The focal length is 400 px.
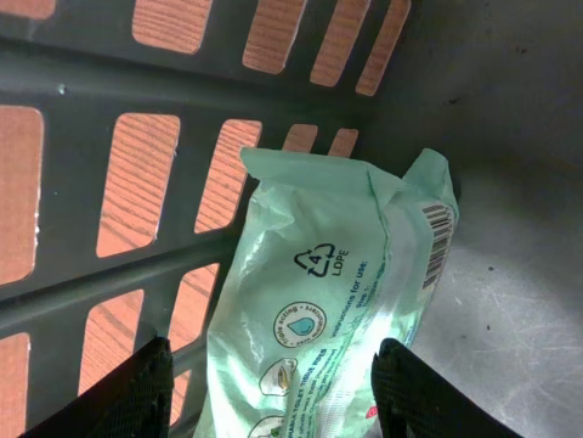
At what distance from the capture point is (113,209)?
61 mm

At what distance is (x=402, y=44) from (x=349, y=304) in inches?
3.35

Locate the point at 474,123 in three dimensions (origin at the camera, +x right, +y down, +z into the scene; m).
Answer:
(0.056, -0.029, 0.123)

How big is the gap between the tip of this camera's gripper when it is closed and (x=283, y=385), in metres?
0.015

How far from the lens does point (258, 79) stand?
74 mm

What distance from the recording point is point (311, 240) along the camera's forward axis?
0.290 ft

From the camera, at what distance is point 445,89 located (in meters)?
0.125

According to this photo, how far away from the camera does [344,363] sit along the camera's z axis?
0.111 metres

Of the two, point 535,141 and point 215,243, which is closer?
point 215,243

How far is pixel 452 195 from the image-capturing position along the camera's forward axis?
0.405 feet

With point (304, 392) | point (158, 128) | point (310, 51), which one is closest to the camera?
point (158, 128)

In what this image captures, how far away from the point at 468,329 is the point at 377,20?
10.2cm

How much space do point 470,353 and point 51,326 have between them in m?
0.128

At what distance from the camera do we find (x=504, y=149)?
12.1 cm

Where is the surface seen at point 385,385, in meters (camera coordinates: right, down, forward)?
(0.020, 0.036, 0.086)

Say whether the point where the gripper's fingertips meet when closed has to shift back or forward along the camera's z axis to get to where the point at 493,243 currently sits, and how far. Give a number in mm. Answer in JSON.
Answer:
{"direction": "forward", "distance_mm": 32}

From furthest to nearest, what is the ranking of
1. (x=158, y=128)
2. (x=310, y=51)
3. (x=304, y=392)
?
(x=304, y=392) > (x=310, y=51) > (x=158, y=128)

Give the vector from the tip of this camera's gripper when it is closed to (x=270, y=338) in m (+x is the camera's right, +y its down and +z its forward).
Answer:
(0.001, -0.005, 0.001)

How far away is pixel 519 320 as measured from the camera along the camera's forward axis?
128 mm

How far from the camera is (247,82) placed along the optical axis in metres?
0.072

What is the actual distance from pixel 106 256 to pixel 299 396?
0.070m

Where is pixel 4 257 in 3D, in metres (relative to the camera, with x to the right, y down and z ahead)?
(-0.038, 0.005, 0.050)

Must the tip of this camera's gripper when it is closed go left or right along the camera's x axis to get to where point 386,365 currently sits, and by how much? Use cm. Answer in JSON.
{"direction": "right", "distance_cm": 2.7}

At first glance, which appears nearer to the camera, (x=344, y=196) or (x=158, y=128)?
(x=158, y=128)

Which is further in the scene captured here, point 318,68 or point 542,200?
point 542,200

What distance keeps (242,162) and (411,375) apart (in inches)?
2.07

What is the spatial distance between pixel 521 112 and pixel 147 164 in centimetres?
10.7
